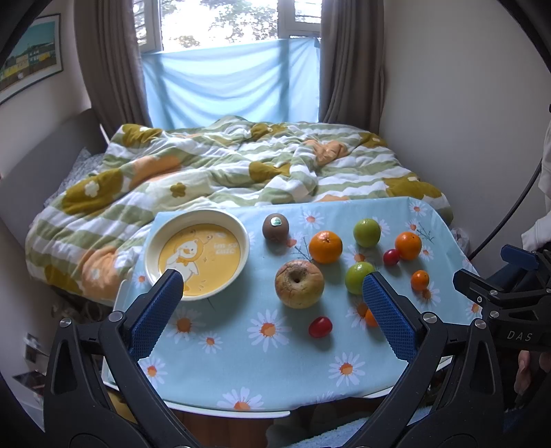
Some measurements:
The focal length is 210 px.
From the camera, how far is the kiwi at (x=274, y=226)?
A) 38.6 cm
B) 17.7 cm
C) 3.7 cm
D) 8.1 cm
A)

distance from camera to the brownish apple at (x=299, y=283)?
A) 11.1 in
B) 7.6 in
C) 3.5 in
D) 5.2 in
A)

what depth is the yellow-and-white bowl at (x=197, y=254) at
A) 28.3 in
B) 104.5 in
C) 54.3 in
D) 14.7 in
D)

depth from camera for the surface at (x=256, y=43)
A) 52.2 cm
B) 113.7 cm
B)

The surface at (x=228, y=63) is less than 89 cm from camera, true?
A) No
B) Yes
A)

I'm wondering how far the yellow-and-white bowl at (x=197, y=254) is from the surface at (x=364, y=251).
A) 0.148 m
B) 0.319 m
B)

